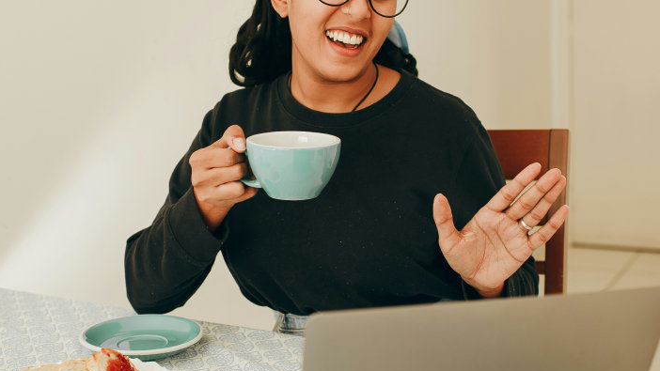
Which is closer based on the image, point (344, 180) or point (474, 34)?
point (344, 180)

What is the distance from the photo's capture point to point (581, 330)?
0.69m

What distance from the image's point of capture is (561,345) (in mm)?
696

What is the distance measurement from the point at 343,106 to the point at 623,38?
2.91 meters

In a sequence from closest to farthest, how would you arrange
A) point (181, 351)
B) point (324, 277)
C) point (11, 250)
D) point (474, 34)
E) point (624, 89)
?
point (181, 351)
point (324, 277)
point (11, 250)
point (474, 34)
point (624, 89)

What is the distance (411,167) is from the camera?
1347 millimetres

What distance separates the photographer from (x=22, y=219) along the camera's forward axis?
1.66 meters

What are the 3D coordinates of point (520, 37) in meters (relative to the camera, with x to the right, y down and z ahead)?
(0.83, -0.65, 3.53)

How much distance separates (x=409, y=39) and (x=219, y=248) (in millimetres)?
1614

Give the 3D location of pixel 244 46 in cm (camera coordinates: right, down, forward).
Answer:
(-16, -26, 150)

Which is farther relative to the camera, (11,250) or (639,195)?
(639,195)

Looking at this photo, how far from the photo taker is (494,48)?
10.8 feet

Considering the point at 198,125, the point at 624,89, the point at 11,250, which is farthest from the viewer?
the point at 624,89

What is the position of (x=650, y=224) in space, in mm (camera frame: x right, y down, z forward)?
(1584, 191, 4007)

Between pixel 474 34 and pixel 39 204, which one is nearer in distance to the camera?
pixel 39 204

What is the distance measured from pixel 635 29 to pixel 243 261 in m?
3.09

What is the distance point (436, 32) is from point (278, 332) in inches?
68.3

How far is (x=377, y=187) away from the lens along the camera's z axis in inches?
52.6

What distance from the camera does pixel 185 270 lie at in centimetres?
123

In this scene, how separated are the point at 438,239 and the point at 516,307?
63cm

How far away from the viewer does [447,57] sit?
292cm

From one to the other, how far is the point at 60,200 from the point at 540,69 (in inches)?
105

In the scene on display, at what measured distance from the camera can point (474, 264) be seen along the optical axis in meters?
1.19
